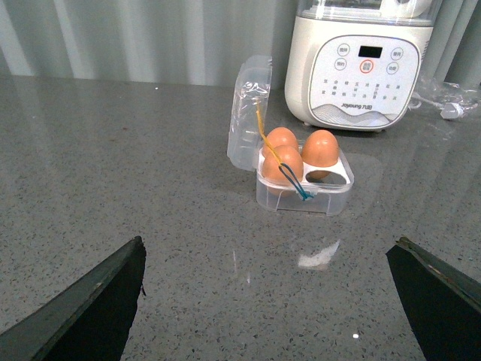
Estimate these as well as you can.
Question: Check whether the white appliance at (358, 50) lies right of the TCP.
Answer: yes

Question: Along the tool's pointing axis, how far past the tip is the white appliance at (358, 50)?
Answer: 379 millimetres

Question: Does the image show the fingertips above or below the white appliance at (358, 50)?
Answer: below

